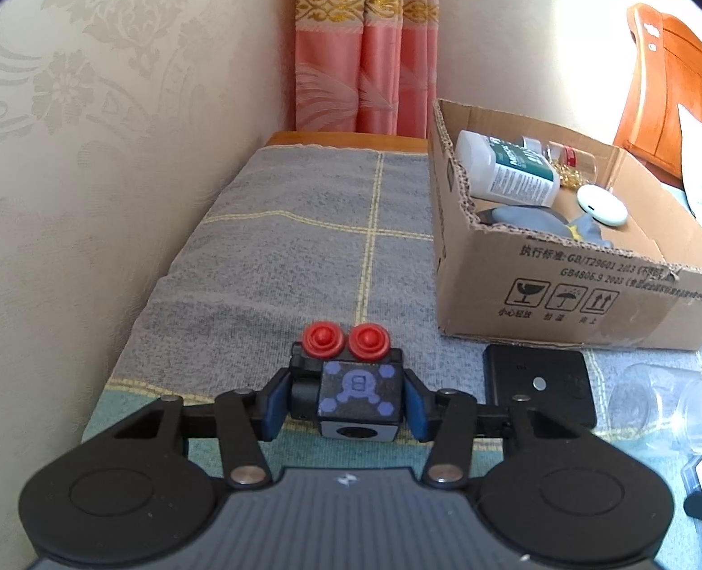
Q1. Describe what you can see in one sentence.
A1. My gripper is around a small dark toy with two red round parts on top, over a cloth-covered surface with an open cardboard box of items, a flat black object and a clear container nearby.

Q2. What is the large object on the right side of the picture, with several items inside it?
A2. It is an open cardboard box.

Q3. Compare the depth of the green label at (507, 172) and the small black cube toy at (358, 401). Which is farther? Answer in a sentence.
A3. In terms of distance to the camera, between the green label at (507, 172) and the small black cube toy at (358, 401) the larger belongs to the green label.

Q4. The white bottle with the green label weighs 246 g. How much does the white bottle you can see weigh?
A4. 246 g

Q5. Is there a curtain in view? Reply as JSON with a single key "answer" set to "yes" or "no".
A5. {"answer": "yes"}

